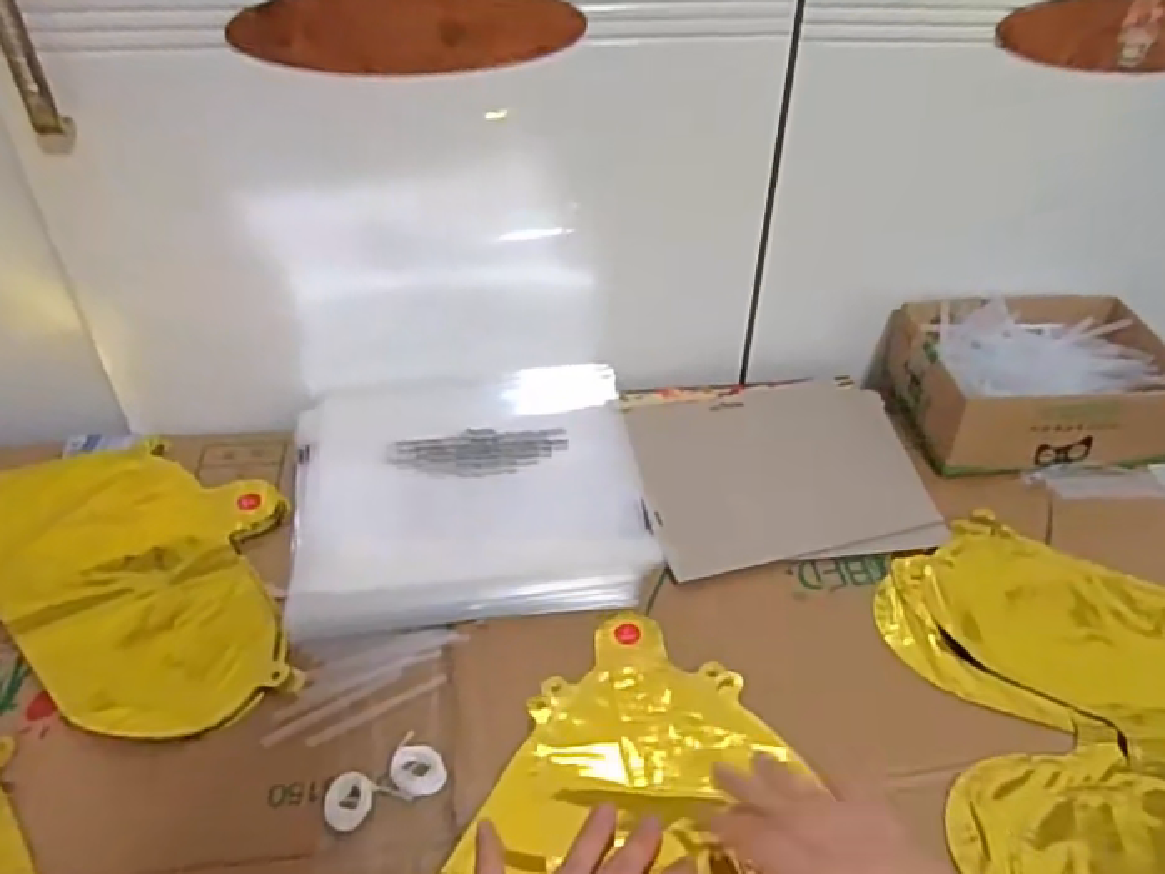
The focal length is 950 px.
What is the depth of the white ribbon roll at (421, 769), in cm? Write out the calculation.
Endpoints: (392, 753), (443, 789)
Actual size ~ 3.2 cm
Size in pixels = sqrt((443 - 392)**2 + (789 - 753)**2) = 62 px
Distance from the camera = focal length * actual size / size in pixels = 950 * 3.2 / 62 = 49.0 cm
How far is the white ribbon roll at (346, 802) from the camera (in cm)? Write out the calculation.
Endpoints: (350, 771), (350, 833)
Actual size ~ 3.1 cm
Size in pixels = 833 - 771 = 62 px
Distance from the camera = focal length * actual size / size in pixels = 950 * 3.1 / 62 = 47.5 cm
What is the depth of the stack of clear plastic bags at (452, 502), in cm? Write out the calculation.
Endpoints: (292, 519), (641, 482)
Actual size ~ 22.9 cm
Size in pixels = sqrt((641 - 292)**2 + (519 - 482)**2) = 351 px
Distance from the camera = focal length * actual size / size in pixels = 950 * 22.9 / 351 = 62.0 cm
